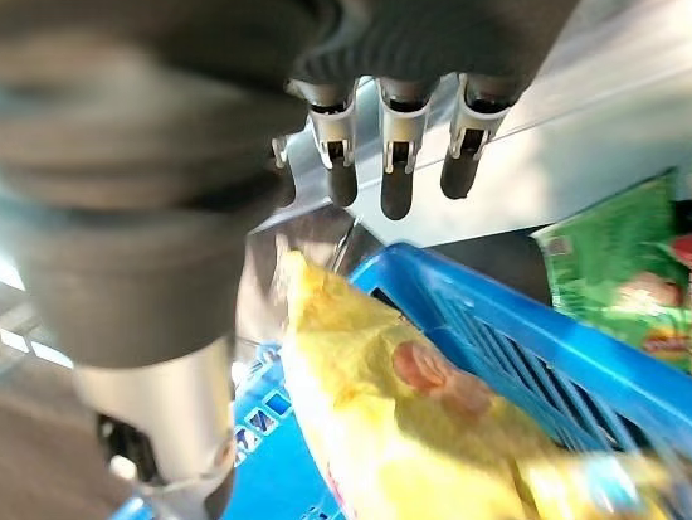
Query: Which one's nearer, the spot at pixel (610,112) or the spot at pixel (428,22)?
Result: The spot at pixel (428,22).
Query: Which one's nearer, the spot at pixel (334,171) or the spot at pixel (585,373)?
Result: The spot at pixel (585,373).
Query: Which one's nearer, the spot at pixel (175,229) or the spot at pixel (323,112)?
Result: The spot at pixel (175,229).
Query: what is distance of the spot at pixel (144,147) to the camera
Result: ~5 cm.
